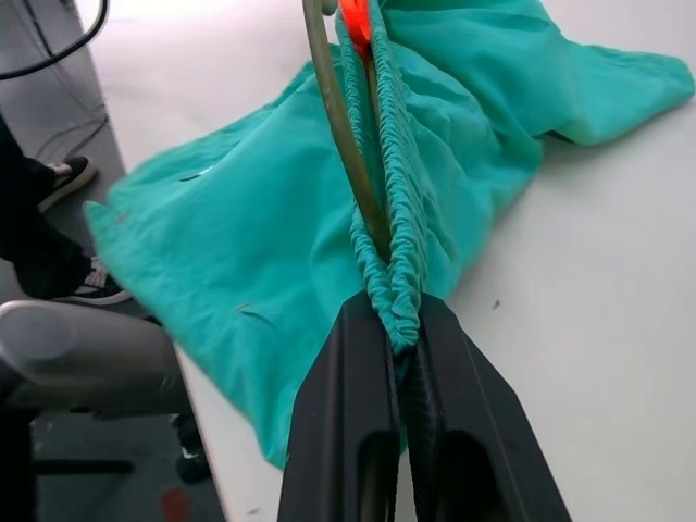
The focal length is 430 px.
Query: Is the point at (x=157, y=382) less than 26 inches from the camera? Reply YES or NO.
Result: YES
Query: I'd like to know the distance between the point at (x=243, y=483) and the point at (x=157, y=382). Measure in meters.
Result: The direct distance between the point at (x=243, y=483) and the point at (x=157, y=382) works out to 0.303 meters.
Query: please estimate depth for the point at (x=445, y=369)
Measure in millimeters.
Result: The camera is separated from the point at (x=445, y=369) by 66 millimeters.
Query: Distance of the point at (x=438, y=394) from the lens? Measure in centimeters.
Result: The range from the camera to the point at (x=438, y=394) is 6.4 centimeters.
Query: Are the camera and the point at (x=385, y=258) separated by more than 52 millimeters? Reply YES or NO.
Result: YES
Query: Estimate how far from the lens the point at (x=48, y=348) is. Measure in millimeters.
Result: The point at (x=48, y=348) sits 358 millimeters from the camera.
